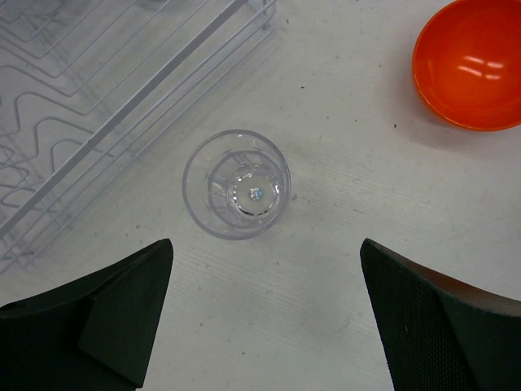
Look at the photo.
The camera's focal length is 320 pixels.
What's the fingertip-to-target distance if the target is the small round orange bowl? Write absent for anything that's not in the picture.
10.3 inches
